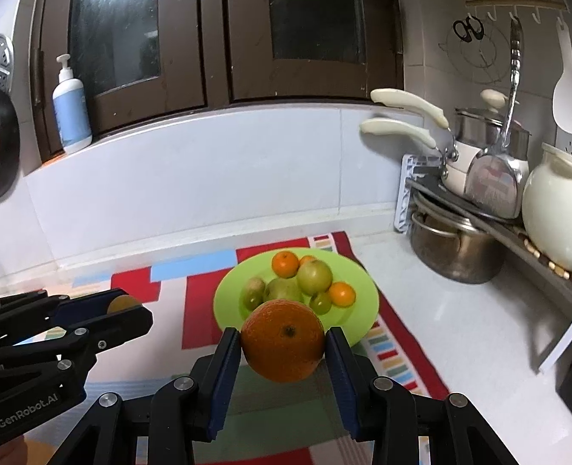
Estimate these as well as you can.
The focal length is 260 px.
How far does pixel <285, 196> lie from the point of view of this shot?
45.5 centimetres

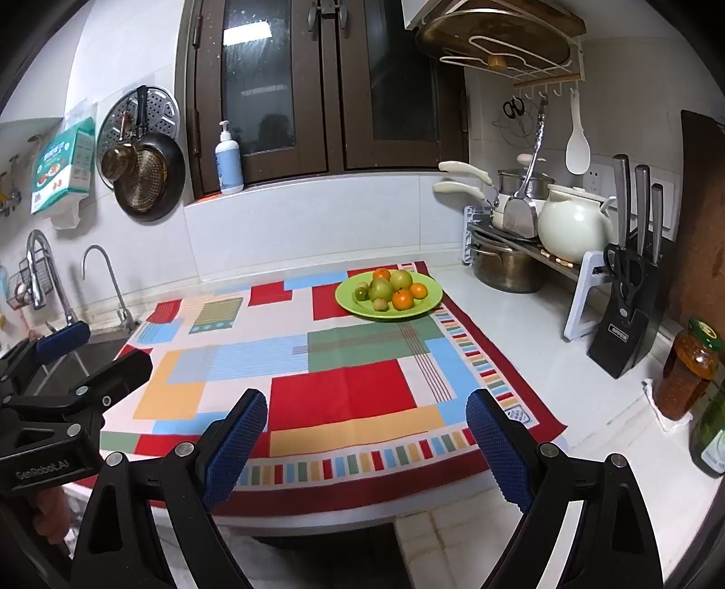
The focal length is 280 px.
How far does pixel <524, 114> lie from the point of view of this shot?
47.5 centimetres

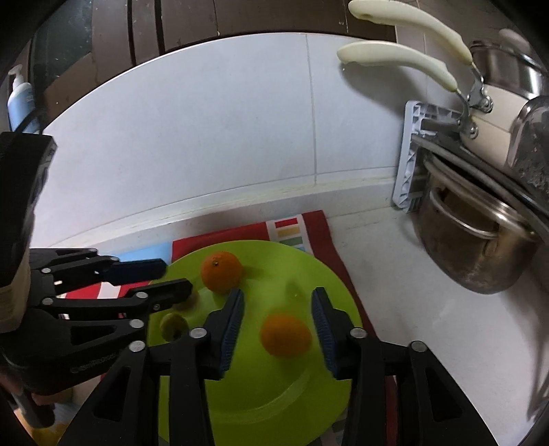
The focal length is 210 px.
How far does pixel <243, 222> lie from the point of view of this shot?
26.8 centimetres

